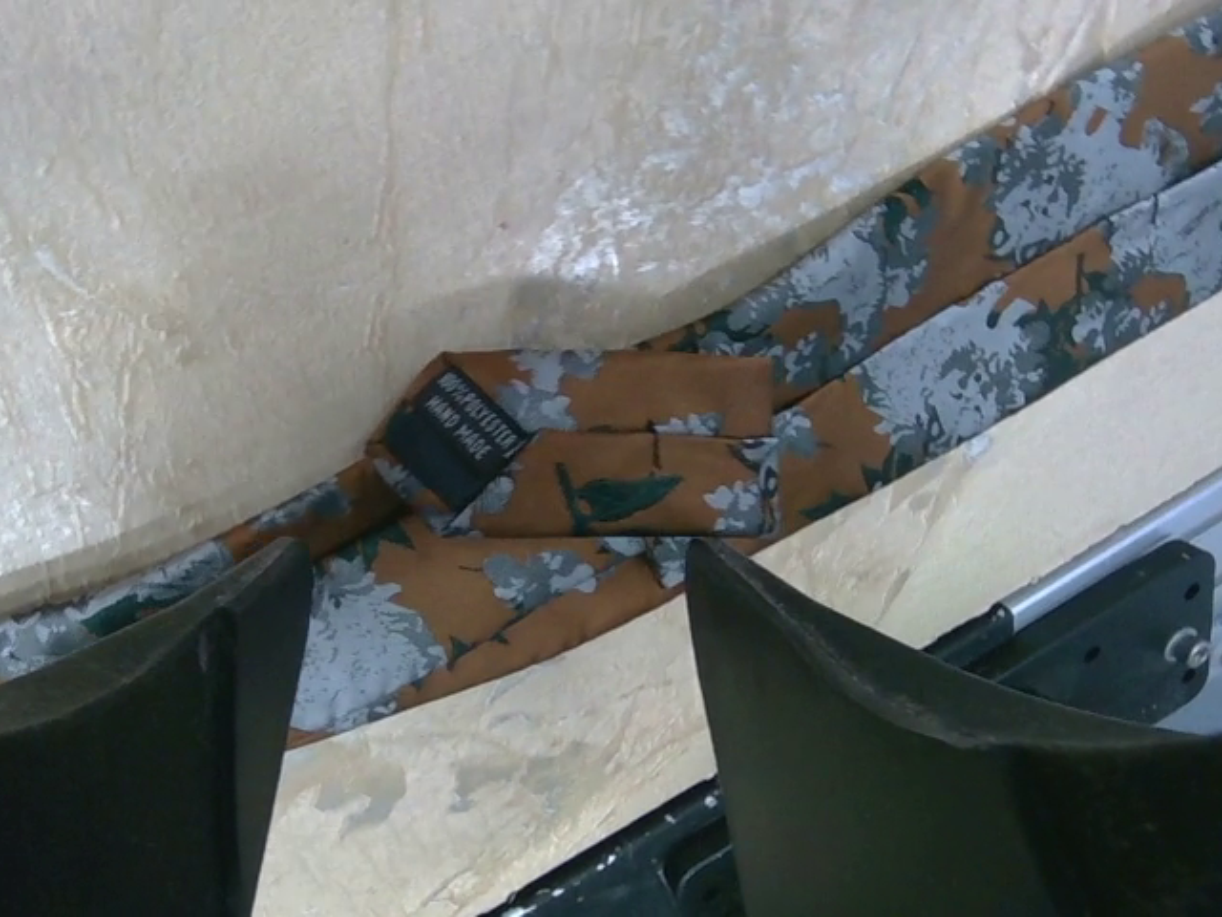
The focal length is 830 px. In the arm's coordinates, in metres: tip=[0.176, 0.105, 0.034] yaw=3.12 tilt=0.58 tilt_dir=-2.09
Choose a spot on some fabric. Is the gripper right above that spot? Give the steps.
Fabric: pixel (495, 539)
Where the gripper would land: (482, 530)
Gap right in the image: about 0.004 m
Gap up in the image: about -0.005 m
Image right, in the arm's axes = (cos(yaw), sin(yaw)) = (cos(3.12), sin(3.12)) = (-1.000, 0.022)
Image up, in the arm's axes = (-sin(yaw), cos(yaw)) = (-0.022, -1.000)
Move = gap right * image right + gap up * image up = 0.004 * (-1.000, 0.022) + (-0.005) * (-0.022, -1.000) = (-0.004, 0.005) m
Target = tip + move = (0.176, 0.105) + (-0.004, 0.005) = (0.172, 0.110) m
Length of the move = sqrt((-0.004)^2 + 0.005^2) = 0.006 m
Lined up (within 0.02 m)? 0.006 < 0.02, so yes
